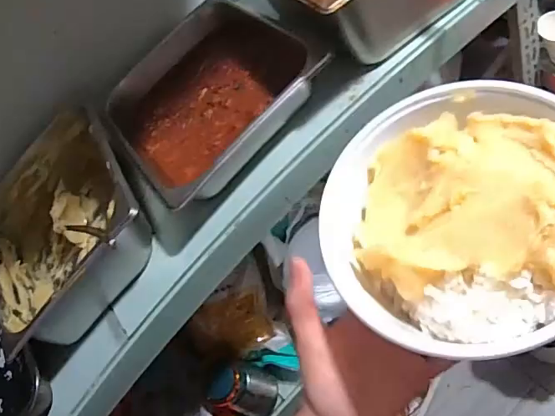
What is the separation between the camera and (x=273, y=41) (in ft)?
2.394

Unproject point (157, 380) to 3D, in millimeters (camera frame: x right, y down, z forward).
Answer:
(-257, 326, 963)

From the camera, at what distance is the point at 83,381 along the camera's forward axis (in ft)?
2.063

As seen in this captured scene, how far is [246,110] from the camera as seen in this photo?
2.210 feet

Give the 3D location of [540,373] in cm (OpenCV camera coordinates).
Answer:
(70.8, 47.4, 124.5)

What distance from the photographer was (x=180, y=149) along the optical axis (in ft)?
2.279

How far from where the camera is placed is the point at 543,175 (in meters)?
0.241

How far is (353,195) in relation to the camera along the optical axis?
0.984 ft

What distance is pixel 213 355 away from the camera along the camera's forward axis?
37.67 inches

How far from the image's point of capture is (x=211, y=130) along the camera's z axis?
68.5cm

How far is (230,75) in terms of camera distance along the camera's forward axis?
0.722 meters

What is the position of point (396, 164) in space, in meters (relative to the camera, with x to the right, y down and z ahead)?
(0.071, -0.026, 0.304)
